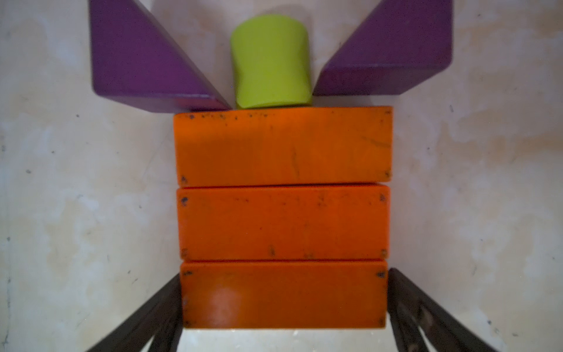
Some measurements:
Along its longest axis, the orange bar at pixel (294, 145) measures 8.9cm.
